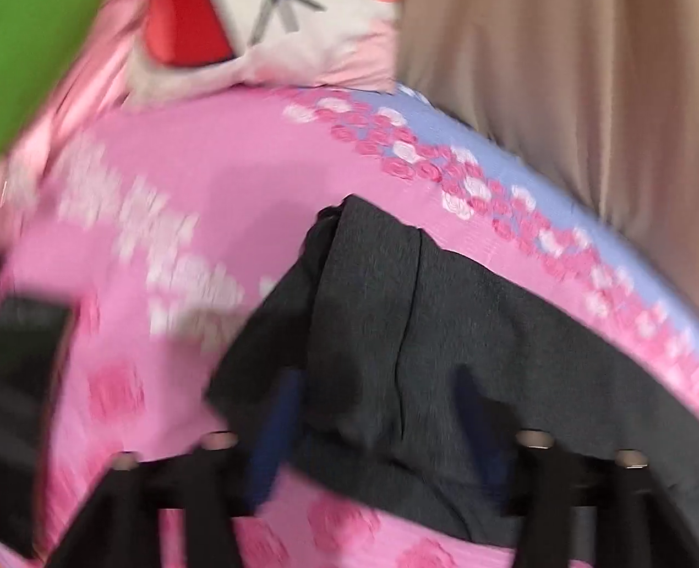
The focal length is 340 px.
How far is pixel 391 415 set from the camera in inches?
6.52

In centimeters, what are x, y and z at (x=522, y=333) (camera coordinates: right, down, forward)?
(12.6, 3.6, 22.5)

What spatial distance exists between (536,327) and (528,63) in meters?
0.340

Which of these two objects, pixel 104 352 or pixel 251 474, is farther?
pixel 104 352

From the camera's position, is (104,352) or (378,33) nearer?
(104,352)

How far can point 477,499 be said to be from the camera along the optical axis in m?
0.153

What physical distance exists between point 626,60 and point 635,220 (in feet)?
0.822

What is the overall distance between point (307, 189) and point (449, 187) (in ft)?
0.492

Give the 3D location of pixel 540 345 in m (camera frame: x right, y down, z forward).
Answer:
(0.142, 0.046, 0.223)

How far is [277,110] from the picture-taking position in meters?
0.328

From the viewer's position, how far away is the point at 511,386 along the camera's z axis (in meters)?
0.200

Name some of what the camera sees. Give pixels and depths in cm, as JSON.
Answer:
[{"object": "pink flowered bedsheet", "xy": [200, 179], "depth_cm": 24.3}]

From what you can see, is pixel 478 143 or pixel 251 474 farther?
pixel 478 143

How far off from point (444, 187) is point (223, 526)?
332mm

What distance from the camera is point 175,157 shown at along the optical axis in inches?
9.88

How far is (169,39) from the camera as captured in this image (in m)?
0.251

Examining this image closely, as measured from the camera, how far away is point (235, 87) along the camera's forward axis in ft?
1.119

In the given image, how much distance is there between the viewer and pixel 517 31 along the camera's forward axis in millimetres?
298
